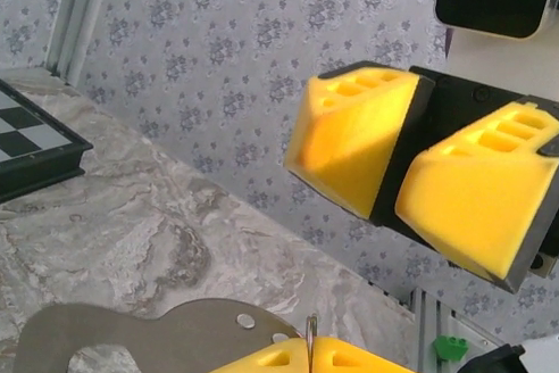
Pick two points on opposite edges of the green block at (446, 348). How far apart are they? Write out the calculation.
Actual size ~ 4.5 cm
Opposite edges: (434, 348), (467, 348)
Size in the image = 467 - 434 = 33 px
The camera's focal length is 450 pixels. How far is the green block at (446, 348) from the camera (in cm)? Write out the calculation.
Distance from the camera = focal length * actual size / size in the image = 450 * 4.5 / 33 = 61.4 cm
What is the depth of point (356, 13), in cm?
64.6
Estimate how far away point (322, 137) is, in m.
0.127
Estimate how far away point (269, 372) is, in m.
0.075
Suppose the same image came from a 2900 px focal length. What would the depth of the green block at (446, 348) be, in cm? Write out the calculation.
Distance from the camera = focal length * actual size / size in the image = 2900 * 4.5 / 33 = 395.5 cm
